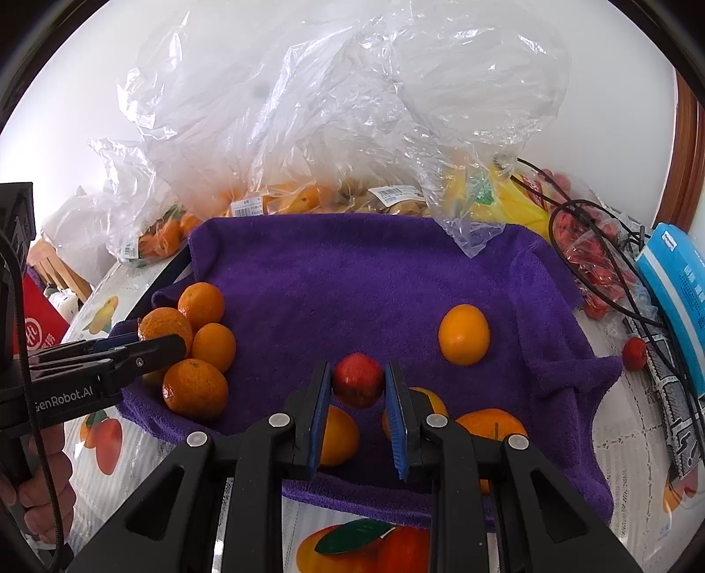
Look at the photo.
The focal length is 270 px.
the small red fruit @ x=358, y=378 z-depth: 106 millimetres
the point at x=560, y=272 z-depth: 163 millimetres
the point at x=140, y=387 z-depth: 139 millimetres
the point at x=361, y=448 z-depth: 130 millimetres
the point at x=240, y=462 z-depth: 56 millimetres
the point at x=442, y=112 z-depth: 150 millimetres
